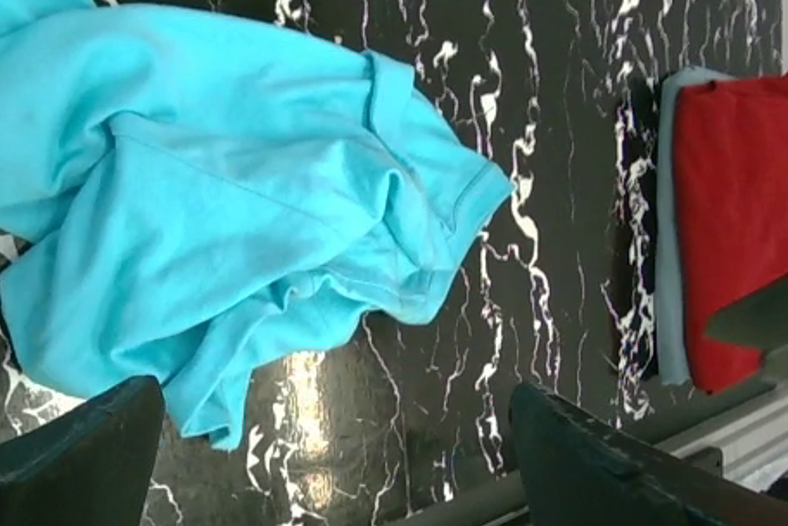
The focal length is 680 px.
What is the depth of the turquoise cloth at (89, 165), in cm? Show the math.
Actual size ≈ 15.9 cm
Edges: (10, 330), (165, 8)
Size in pixels = √((165 - 10)² + (330 - 8)²) = 357 px
Depth = focal length · actual size / size in pixels = 680 · 15.9 / 357 = 30.3 cm
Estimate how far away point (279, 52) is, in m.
0.35
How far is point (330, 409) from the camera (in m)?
0.39
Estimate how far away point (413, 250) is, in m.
0.37
